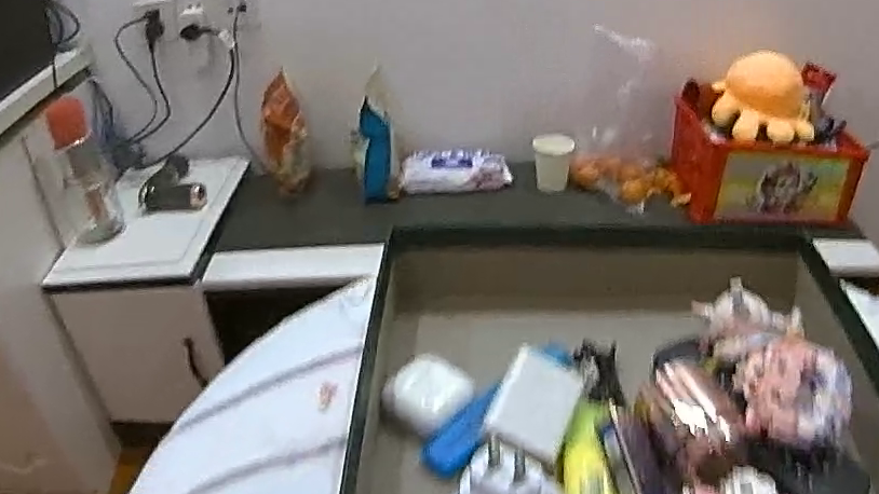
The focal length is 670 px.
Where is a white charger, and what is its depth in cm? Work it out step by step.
Pixel: (530, 399)
Endpoints: (499, 386), (571, 421)
Size in pixels = sqrt((571 - 499)**2 + (421 - 386)**2) = 80 px
Real size ~ 4.0 cm
Distance = focal length * real size / size in pixels = 670 * 4.0 / 80 = 33.5 cm
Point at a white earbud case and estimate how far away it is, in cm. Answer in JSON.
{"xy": [426, 390], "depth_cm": 35.2}
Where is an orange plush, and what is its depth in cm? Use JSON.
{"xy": [762, 91], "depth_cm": 98.3}
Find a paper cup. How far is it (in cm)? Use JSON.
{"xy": [554, 160], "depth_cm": 114.8}
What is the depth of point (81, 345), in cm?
107.5
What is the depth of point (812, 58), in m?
1.100
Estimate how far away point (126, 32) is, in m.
1.071
